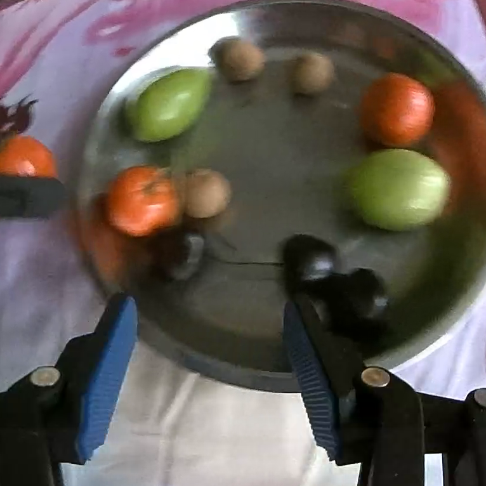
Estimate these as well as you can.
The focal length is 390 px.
Query: Please determine how far apart the round metal tray located at <283, 150> and the round brown fruit located at <240, 58> are. [centimetres]
Result: approximately 6.9 centimetres
Query: From where the camera stands, is the round brown fruit located at <240, 58> or the small brown fruit located at <209, 192> closer?
Result: the small brown fruit
Query: How broad is the small brown fruit located at <209, 192> (centimetres)?
Result: approximately 2.4 centimetres
Query: How wide do my fingers need to spread to hold the round brown fruit located at <240, 58> (centimetres)?
Result: approximately 2.9 centimetres
Query: What distance is the round metal tray from the camera at (centimetres)?
Result: approximately 22.3 centimetres
